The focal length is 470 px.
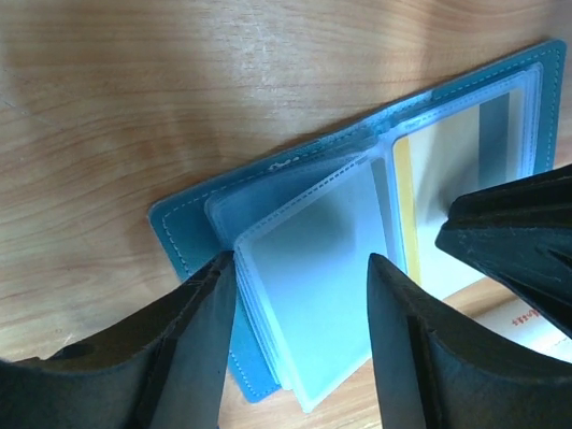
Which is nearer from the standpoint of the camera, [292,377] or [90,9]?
[90,9]

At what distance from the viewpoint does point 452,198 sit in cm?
17.7

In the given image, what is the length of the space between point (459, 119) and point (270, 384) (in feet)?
0.429

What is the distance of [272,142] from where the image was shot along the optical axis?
0.145 metres

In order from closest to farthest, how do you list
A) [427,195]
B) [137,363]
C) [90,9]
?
[137,363]
[90,9]
[427,195]

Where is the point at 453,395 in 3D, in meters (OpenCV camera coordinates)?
(0.023, 0.025, 0.064)

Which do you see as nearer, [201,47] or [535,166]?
[201,47]

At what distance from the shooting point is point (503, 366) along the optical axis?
2.58 inches

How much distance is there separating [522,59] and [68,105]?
0.147m

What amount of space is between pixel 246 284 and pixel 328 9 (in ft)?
0.295

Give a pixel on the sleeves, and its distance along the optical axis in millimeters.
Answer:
(314,267), 164 millimeters

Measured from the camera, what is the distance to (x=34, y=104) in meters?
0.115

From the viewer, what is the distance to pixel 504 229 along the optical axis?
0.473 ft

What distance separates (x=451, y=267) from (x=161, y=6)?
0.505 feet

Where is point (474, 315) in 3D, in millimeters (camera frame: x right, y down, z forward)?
(101, 54, 245)

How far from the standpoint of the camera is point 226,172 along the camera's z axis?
144 mm

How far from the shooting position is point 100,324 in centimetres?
15.8

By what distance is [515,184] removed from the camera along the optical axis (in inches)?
6.33
